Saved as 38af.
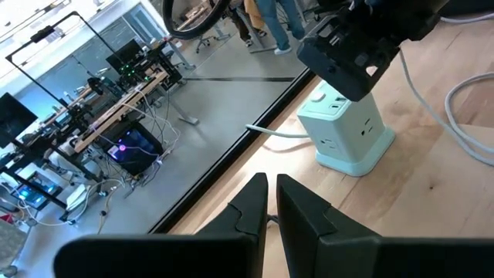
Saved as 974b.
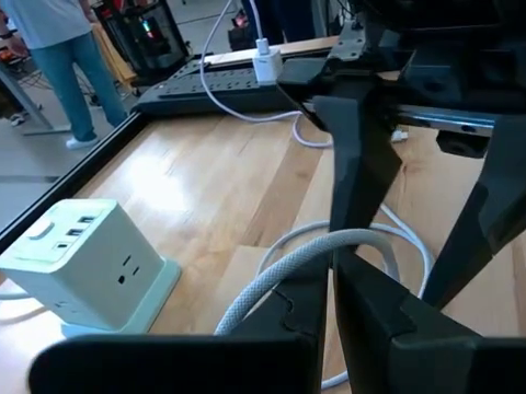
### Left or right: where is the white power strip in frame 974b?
Left.

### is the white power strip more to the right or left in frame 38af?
Right.

